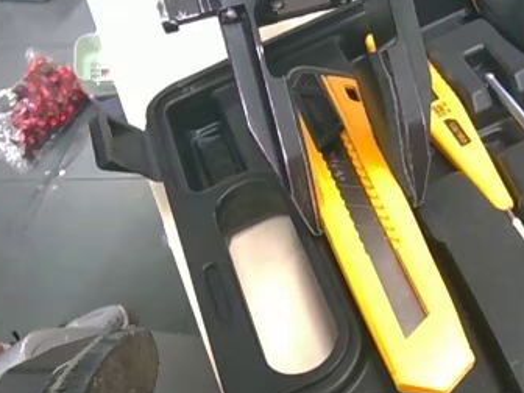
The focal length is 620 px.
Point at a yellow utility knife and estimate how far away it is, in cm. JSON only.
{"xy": [401, 295], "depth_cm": 18.8}
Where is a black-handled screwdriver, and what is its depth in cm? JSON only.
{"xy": [512, 2], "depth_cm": 24.6}
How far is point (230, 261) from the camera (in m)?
0.219
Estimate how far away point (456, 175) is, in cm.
22.0
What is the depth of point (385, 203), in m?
0.200
